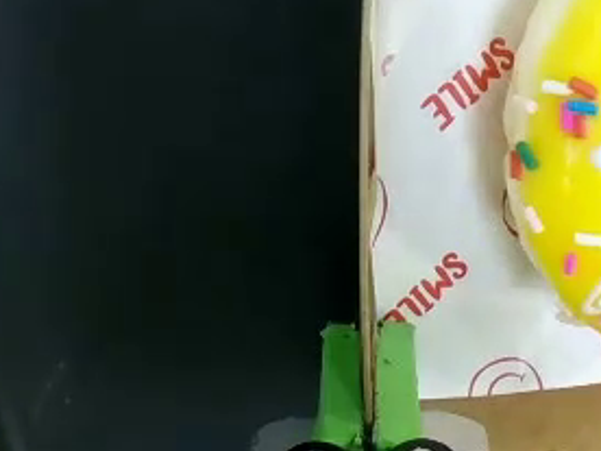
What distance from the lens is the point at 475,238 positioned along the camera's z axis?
0.148 metres

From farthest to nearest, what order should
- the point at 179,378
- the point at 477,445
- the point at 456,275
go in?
the point at 179,378 → the point at 456,275 → the point at 477,445

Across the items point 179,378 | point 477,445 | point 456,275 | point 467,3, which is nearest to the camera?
point 477,445

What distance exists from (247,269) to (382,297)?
0.030 m

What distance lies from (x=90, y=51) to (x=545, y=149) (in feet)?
0.277

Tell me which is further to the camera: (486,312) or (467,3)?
(486,312)

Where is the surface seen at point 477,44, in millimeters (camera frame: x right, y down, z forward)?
(31, -32, 133)

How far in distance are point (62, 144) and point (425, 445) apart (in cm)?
8.9

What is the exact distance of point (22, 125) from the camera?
0.146 meters

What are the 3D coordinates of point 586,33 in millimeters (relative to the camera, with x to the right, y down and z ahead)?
(45, -30, 115)

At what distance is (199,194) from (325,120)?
1.14 inches

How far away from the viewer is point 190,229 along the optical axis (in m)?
0.158

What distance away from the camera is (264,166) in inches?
6.10

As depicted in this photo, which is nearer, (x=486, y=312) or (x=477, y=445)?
(x=477, y=445)

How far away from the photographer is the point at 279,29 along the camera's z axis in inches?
5.71

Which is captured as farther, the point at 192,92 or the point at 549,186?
the point at 192,92

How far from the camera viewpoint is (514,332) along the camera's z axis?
6.17 inches

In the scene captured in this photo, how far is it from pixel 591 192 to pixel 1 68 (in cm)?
10.9

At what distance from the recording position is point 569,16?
11.7 centimetres

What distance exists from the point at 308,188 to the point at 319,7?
0.119ft

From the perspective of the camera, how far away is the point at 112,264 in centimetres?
15.9

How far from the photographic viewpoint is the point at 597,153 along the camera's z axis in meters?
0.117

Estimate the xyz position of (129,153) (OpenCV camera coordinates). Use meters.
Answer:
(-0.033, -0.013, 0.151)
